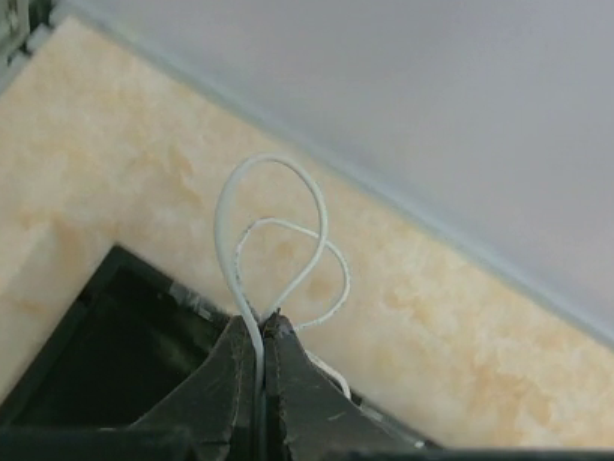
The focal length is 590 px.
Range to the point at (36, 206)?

about 37.3 cm

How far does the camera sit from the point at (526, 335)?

about 48.9 cm

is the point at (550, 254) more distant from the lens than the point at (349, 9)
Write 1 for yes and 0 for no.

1

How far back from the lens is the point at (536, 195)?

about 43.0 cm

